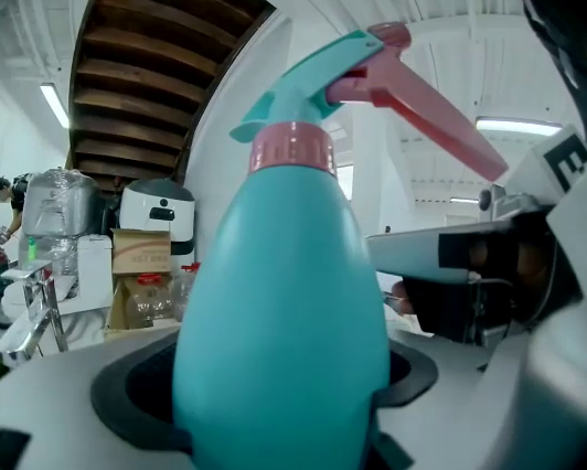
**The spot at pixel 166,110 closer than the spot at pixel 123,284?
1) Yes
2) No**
2

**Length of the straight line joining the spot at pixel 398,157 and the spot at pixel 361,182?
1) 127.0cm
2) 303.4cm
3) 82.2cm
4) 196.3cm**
4

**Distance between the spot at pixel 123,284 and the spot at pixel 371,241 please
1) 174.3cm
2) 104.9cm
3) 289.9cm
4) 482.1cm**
2

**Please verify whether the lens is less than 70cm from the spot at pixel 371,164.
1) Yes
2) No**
2

